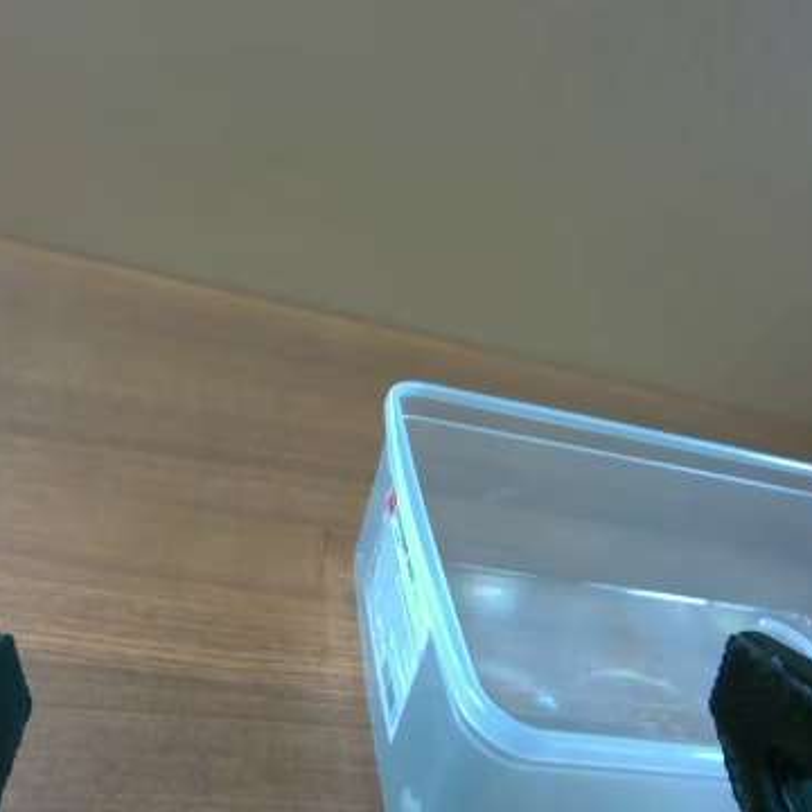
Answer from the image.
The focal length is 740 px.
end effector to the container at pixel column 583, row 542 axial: 24.9 cm
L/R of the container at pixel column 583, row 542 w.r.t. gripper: right
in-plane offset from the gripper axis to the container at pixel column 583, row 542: right: 11.0 cm; down: 16.4 cm
